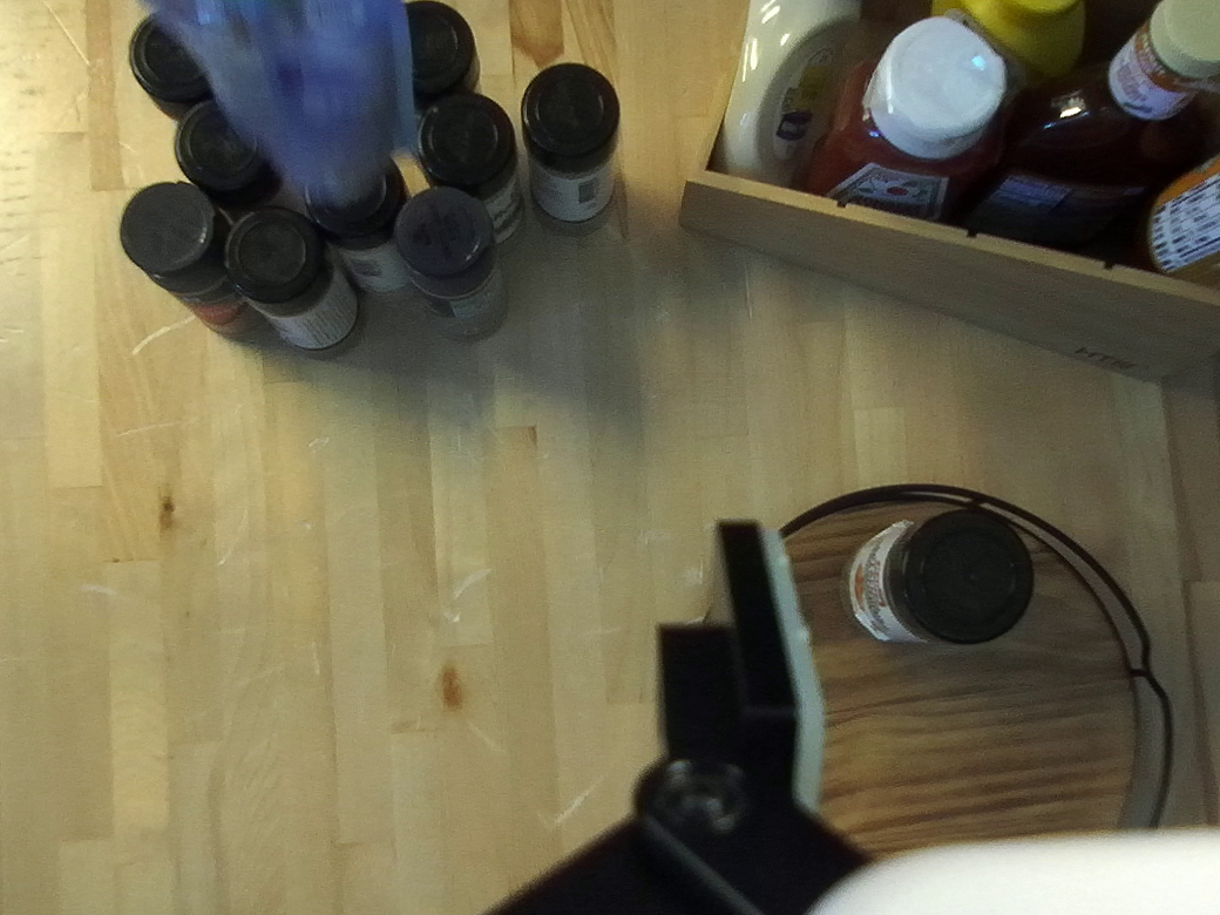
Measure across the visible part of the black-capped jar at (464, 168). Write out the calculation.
Physical size ≈ 4.1 cm
Edge pixels: (425, 173), (517, 162)
Apparent size = √((517 - 425)² + (173 - 162)²) = 93 px
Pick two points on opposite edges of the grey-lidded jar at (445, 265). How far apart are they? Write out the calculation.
Physical size ≈ 4.0 cm
Edge pixels: (410, 279), (495, 247)
Apparent size = √((495 - 410)² + (279 - 247)²) = 91 px
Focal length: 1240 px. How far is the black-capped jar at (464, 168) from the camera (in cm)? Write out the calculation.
Distance from the camera = focal length × physical size / apparent size = 1240 × 4.1 / 93 = 54.7 cm
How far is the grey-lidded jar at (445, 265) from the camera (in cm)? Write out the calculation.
Distance from the camera = focal length × physical size / apparent size = 1240 × 4.0 / 91 = 54.5 cm
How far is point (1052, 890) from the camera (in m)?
0.077
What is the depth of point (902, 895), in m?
0.078
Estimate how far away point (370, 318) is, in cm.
65.0
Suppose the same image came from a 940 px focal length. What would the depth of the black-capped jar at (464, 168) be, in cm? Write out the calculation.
Distance from the camera = focal length × physical size / apparent size = 940 × 4.1 / 93 = 41.4 cm
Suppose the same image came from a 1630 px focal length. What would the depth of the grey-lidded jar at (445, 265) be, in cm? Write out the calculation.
Distance from the camera = focal length × physical size / apparent size = 1630 × 4.0 / 91 = 71.6 cm
